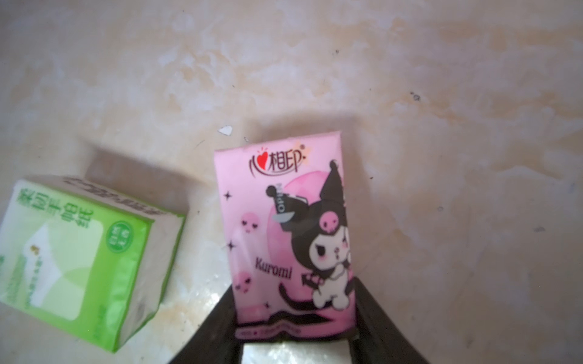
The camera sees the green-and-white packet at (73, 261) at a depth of 85 mm.
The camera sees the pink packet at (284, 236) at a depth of 71 mm.
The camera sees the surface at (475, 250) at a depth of 89 mm.
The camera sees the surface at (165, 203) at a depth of 111 mm.
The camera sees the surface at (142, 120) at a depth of 118 mm.
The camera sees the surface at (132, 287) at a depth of 82 mm.
